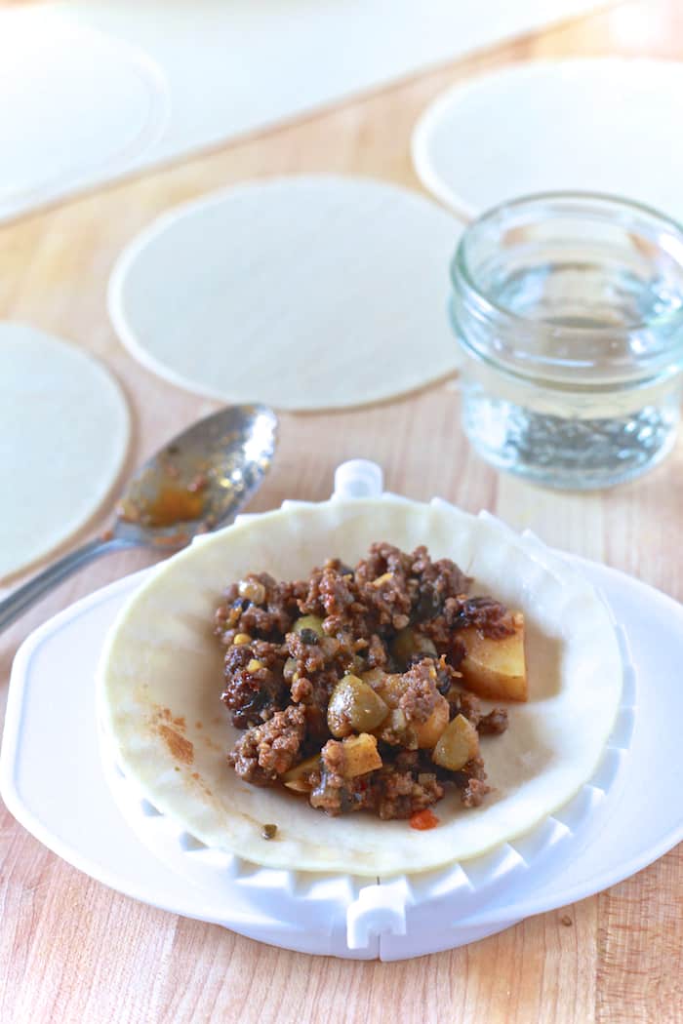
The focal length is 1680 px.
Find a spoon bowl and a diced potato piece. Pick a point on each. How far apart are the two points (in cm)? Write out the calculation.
Spoon bowl: pixel (199, 478), depth: about 46.4 cm
Diced potato piece: pixel (496, 662), depth: about 37.5 cm
Difference in the image plane: about 8.5 cm
Depth difference = 46.4 - 37.5 = 8.9 cm
Distance = sqrt(difference in the image plane^2 + depth difference^2) = sqrt(8.5^2 + 8.9^2) = 12.3 cm
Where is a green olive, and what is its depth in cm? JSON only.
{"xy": [354, 708], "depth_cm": 35.9}
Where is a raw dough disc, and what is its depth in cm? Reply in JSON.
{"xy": [294, 292], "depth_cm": 54.6}
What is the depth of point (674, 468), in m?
0.480
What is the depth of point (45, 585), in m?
0.430
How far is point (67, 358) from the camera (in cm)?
52.1
